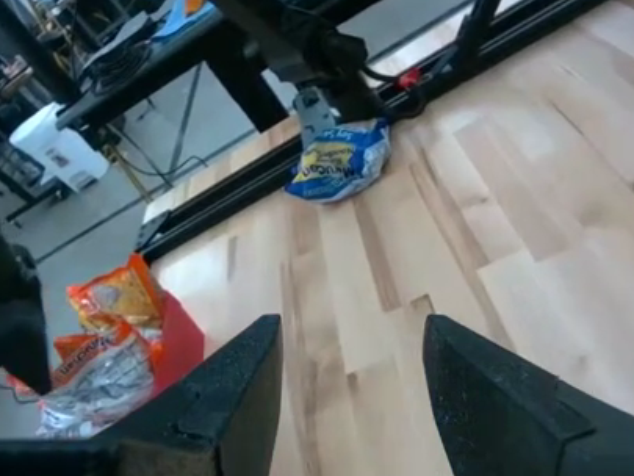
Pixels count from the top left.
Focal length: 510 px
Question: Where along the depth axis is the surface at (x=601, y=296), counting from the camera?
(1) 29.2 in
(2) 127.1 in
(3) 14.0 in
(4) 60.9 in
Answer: 3

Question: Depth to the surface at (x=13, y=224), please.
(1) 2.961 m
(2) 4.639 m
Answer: 2

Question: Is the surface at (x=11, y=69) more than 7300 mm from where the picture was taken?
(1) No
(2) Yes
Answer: 1

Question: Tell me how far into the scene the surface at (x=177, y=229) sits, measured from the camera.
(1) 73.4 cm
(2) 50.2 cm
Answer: 1

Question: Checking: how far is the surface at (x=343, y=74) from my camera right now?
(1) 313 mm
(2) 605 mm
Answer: 2

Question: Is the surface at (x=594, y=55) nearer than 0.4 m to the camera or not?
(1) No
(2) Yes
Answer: 1

